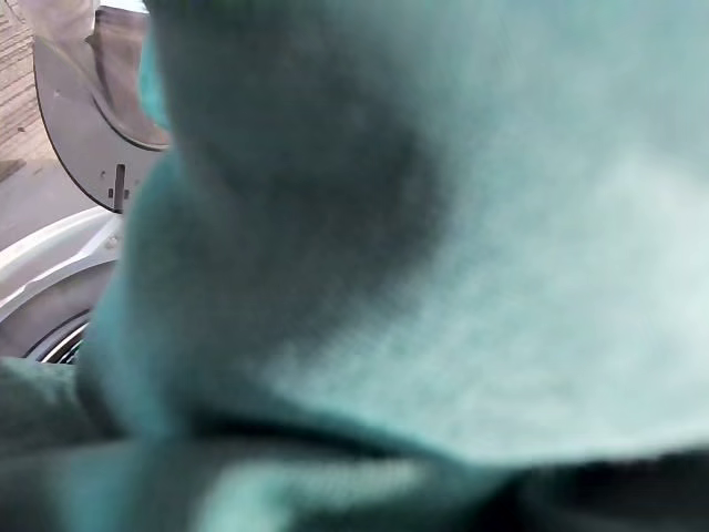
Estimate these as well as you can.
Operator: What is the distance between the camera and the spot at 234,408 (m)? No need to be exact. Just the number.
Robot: 0.06
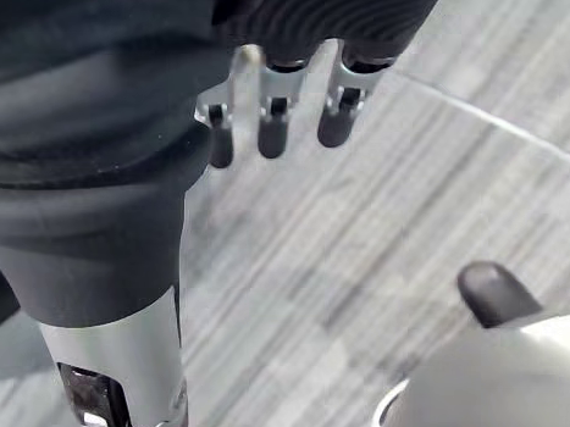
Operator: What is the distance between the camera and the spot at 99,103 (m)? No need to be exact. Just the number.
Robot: 0.05
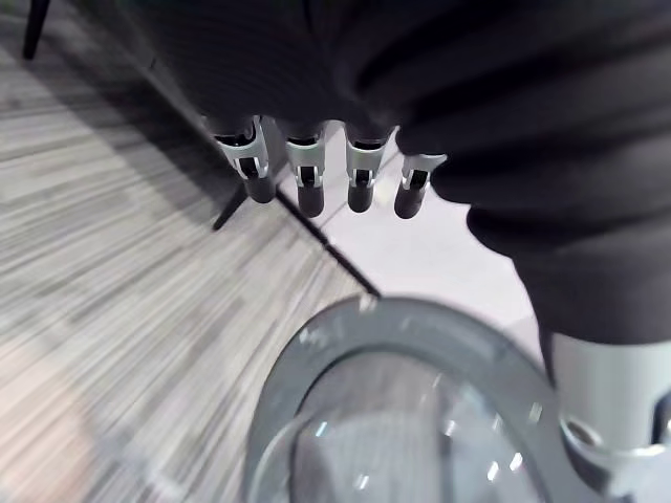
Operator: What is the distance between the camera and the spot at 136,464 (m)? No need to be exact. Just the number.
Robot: 0.50
